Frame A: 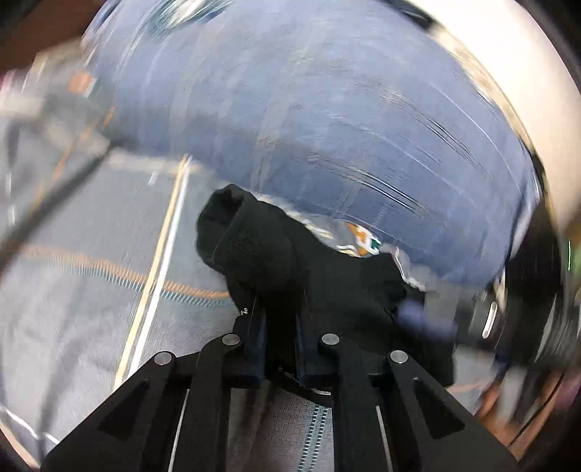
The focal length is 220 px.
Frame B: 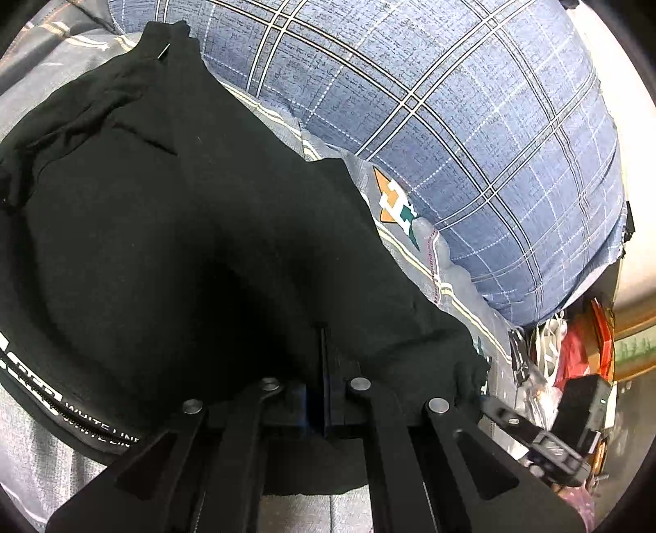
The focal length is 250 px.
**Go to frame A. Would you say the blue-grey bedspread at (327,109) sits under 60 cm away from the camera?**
yes

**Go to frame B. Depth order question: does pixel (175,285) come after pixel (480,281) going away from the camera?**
no

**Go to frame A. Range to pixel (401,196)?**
The picture puts pixel (401,196) at a depth of 38.9 cm.

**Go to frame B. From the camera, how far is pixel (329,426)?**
The camera is separated from pixel (329,426) by 6.6 cm.

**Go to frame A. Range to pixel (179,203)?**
Along the camera's viewing axis, pixel (179,203) is 28.4 cm out.

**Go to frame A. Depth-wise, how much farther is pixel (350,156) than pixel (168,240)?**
Pixel (350,156) sits deeper in the scene than pixel (168,240), by 11.6 cm.

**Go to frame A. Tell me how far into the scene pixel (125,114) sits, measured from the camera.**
The picture puts pixel (125,114) at a depth of 30.4 cm.

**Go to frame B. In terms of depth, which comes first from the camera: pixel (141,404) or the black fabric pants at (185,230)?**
Between pixel (141,404) and the black fabric pants at (185,230), the one closer to the camera is pixel (141,404).

